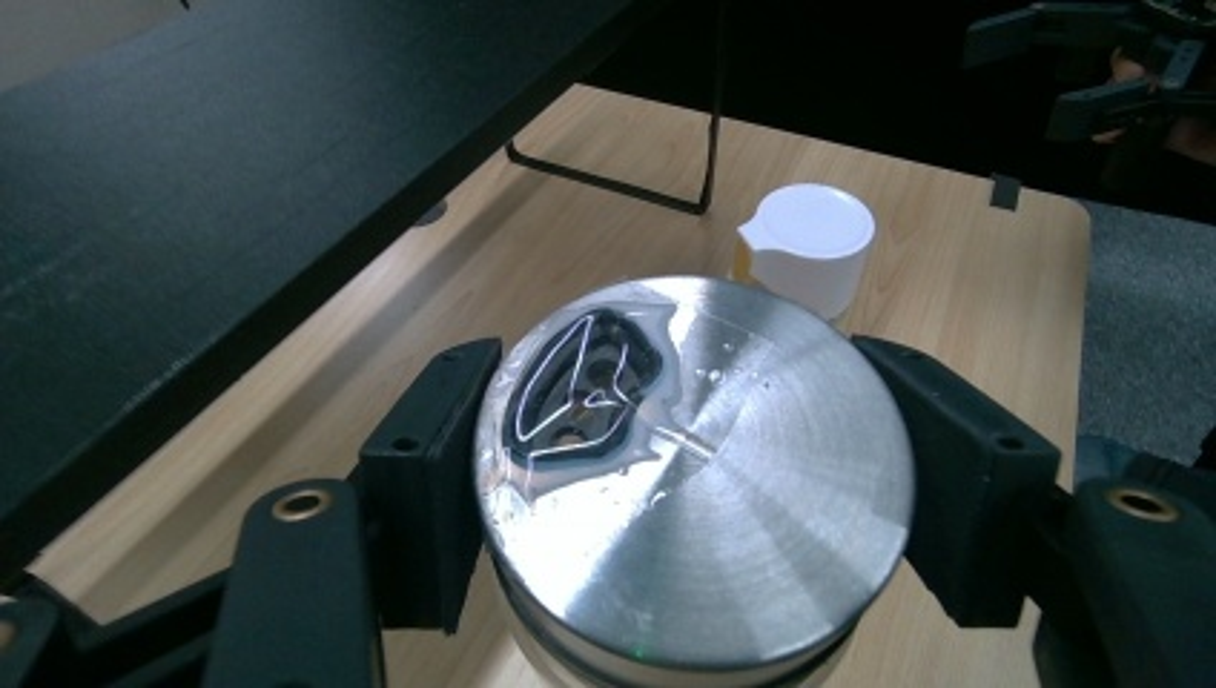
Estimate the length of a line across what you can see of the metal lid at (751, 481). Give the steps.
Physical size ≈ 5.4 cm
Edges: (480, 481), (913, 481)
Apparent size = 913 - 480 = 433 px
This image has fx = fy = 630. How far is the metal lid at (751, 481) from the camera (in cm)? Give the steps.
Depth = focal length · physical size / apparent size = 630 · 5.4 / 433 = 7.9 cm
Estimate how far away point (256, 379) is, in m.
0.564
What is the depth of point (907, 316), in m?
0.573
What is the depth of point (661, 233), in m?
0.674
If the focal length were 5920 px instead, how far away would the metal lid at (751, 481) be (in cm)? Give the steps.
Depth = focal length · physical size / apparent size = 5920 · 5.4 / 433 = 73.8 cm
